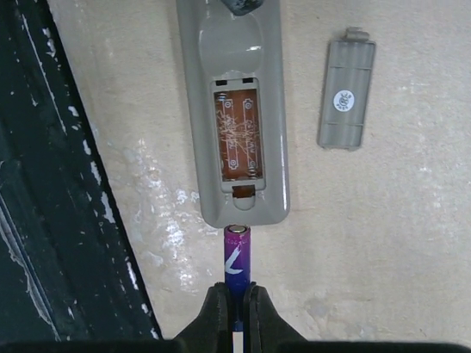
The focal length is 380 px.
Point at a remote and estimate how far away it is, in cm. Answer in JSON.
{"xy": [238, 60], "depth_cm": 17.6}
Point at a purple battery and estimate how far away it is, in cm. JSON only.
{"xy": [235, 250], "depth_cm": 14.1}
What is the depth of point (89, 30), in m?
0.193
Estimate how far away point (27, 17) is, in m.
0.190
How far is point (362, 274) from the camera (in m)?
0.235
